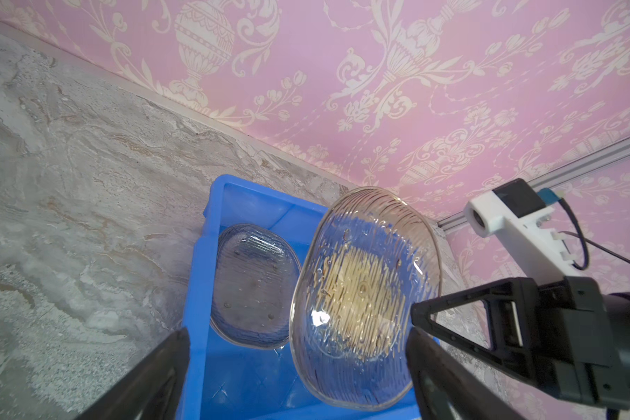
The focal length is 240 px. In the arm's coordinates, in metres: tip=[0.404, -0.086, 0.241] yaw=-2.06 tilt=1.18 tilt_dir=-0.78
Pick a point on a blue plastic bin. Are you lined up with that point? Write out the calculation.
Blue plastic bin: pixel (243, 382)
Where the gripper would land if it went straight down: (201, 362)
Offset right in the image ≈ 0.077 m
Offset up in the image ≈ -0.010 m
Image right, in the arm's axes = (cos(yaw), sin(yaw)) = (cos(-2.06), sin(-2.06)) = (-0.470, -0.883)
Image up, in the arm's axes = (-sin(yaw), cos(yaw)) = (0.883, -0.470)
Move = offset right · image right + offset up · image up = 0.077 · (-0.470, -0.883) + (-0.010) · (0.883, -0.470) = (-0.045, -0.063) m
Target = tip + move = (0.404, -0.086) + (-0.045, -0.063) = (0.359, -0.149) m
Distance to move = √((-0.045)² + (-0.063)²) = 0.077 m
Lined up (within 0.02 m)? 0.077 ≥ 0.02, so no
